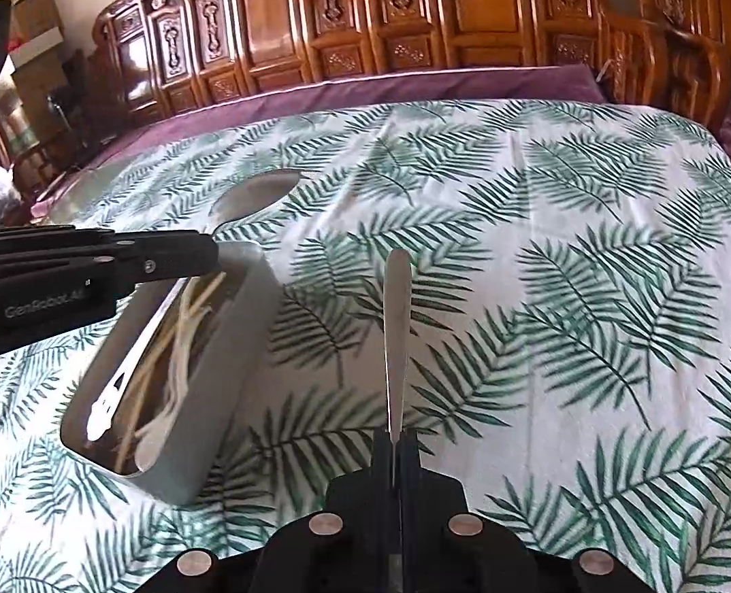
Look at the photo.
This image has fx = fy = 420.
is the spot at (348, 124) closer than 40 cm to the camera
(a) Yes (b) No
b

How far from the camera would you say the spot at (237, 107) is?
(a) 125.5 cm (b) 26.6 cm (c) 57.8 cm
a

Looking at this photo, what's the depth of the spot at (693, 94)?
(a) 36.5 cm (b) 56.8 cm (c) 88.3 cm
b

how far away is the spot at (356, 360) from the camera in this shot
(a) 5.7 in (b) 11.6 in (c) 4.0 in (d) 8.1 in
b

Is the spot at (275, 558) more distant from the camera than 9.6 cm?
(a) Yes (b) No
b

